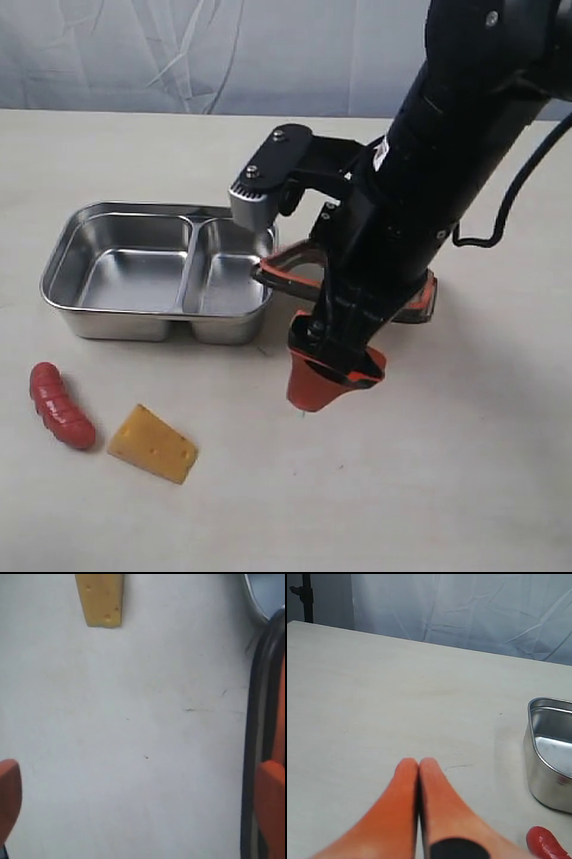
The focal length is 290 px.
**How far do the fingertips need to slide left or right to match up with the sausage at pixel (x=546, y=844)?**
Compared with the fingertips, the sausage at pixel (x=546, y=844) sits off to the side by 117 mm to the right.

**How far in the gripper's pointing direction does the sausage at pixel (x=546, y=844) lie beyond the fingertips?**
Counting only the direction the gripper points, the sausage at pixel (x=546, y=844) is ahead of the jaw tips by 103 mm.

